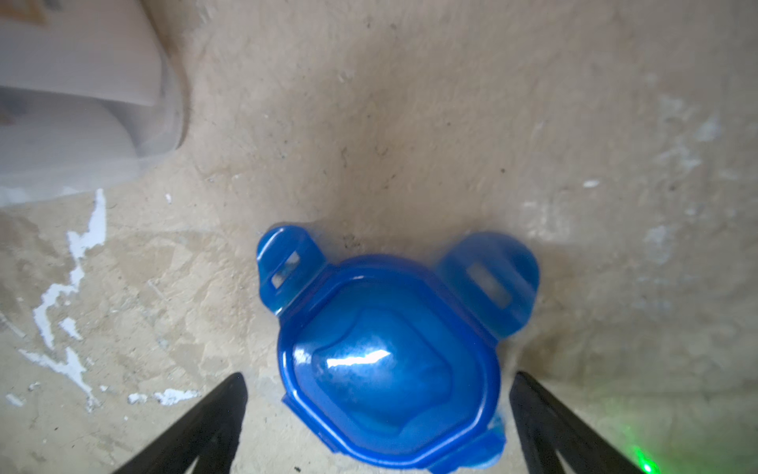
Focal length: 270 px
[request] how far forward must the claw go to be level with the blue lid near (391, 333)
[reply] ~1.1 centimetres
